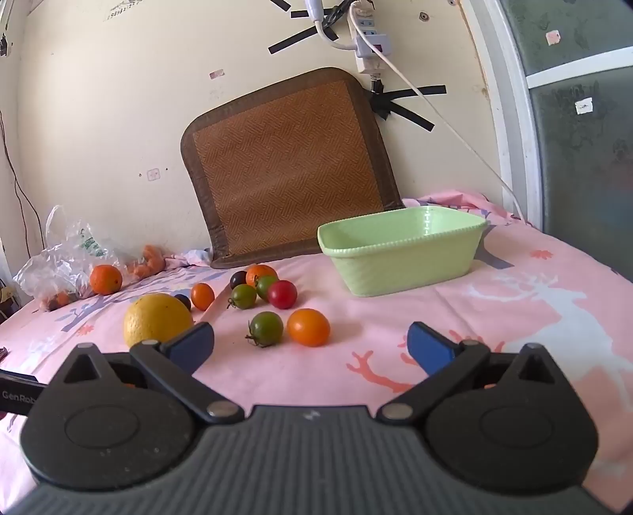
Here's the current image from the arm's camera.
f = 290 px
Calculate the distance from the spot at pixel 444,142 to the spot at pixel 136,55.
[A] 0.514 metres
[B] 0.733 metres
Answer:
[B]
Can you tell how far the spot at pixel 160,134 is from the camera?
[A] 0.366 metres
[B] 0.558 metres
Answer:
[B]
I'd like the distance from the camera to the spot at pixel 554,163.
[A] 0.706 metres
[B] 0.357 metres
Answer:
[B]
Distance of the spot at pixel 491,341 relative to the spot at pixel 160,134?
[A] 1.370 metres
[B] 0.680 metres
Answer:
[B]
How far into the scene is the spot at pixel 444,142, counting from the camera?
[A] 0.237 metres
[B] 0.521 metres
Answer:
[B]
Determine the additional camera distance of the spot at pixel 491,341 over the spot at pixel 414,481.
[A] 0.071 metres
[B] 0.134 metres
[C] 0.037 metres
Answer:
[B]
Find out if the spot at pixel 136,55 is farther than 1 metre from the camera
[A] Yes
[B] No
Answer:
[B]
